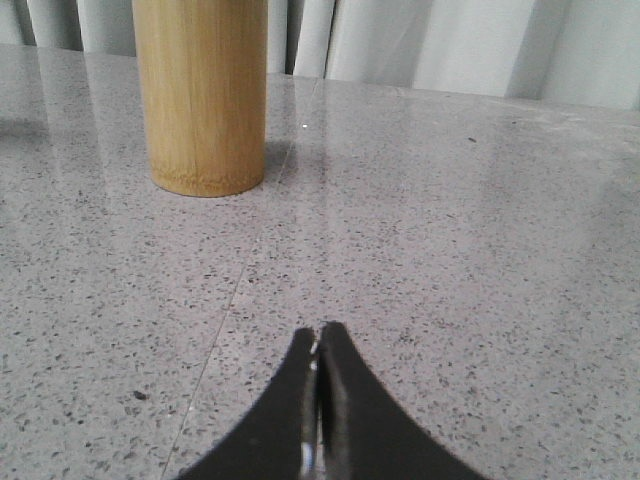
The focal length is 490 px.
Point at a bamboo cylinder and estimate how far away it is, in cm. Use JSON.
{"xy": [201, 47], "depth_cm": 27.9}
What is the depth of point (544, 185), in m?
0.39
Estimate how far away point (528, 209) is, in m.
0.35
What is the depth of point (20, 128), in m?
0.40
